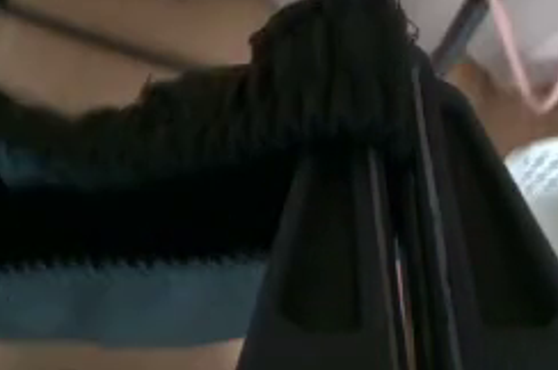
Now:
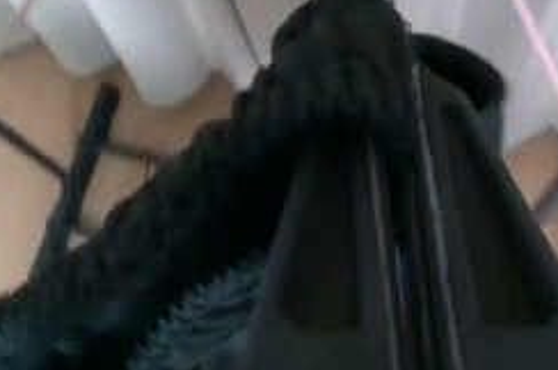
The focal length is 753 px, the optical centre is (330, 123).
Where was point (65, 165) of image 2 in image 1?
out of view
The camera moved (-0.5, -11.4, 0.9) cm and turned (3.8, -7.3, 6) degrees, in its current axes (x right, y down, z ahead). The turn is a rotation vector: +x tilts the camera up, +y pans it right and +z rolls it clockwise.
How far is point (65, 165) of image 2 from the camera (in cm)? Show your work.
In image 1: out of view, so can't triangulate
Depth ~ 144.9 cm
